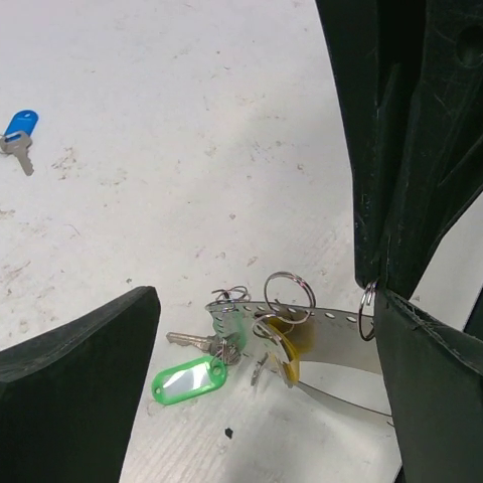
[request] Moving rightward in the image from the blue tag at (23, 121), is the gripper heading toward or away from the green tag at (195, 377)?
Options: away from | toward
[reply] toward
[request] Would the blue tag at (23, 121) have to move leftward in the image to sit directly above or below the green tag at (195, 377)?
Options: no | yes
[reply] no
